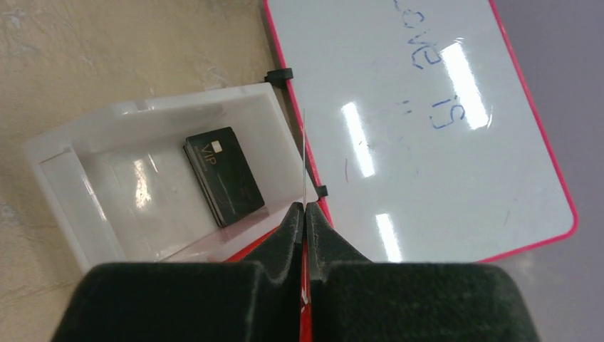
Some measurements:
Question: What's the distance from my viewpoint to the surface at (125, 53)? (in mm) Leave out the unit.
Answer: 276

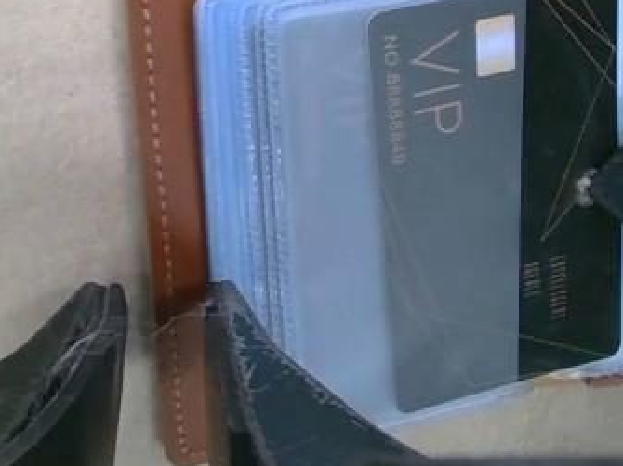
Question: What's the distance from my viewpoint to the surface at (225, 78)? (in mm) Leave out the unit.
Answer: 142

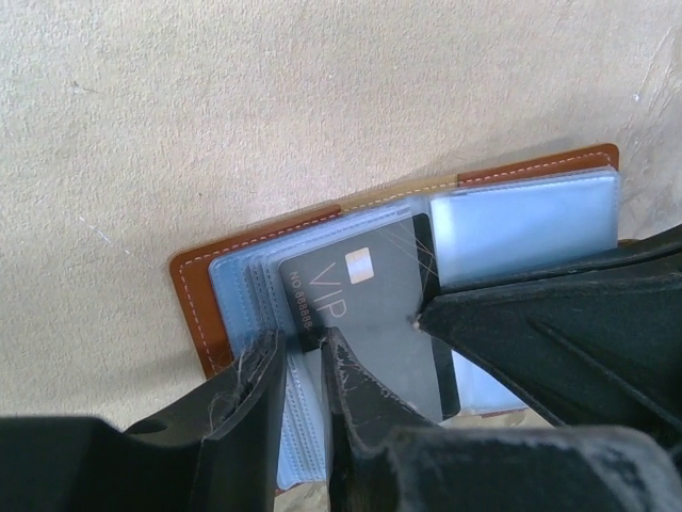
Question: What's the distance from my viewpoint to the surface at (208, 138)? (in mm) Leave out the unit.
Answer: 130

